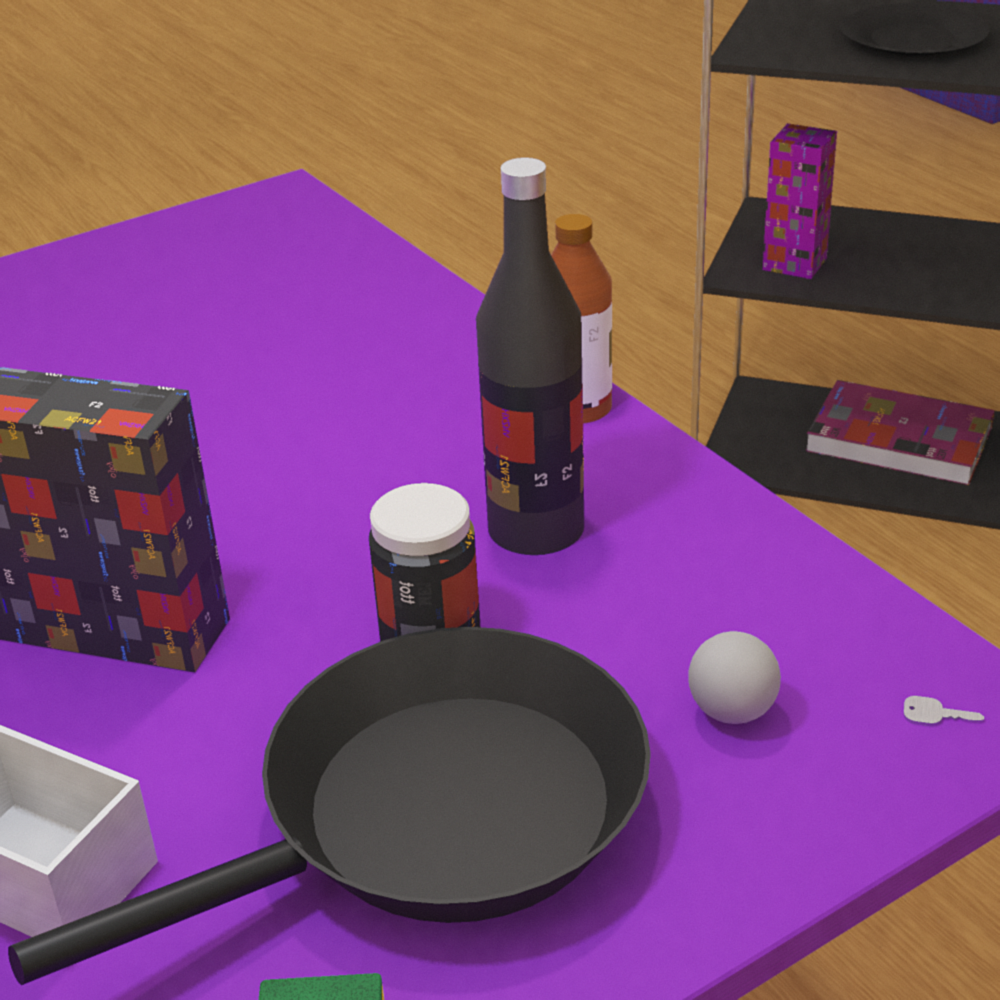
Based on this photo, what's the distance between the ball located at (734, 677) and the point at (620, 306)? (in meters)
1.863 metres
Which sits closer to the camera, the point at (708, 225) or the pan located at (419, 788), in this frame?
the pan located at (419, 788)
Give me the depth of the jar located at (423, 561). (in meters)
1.071 metres
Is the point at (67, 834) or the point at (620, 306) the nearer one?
the point at (67, 834)
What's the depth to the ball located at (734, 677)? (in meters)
1.033 metres
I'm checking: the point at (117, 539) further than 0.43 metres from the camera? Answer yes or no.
yes
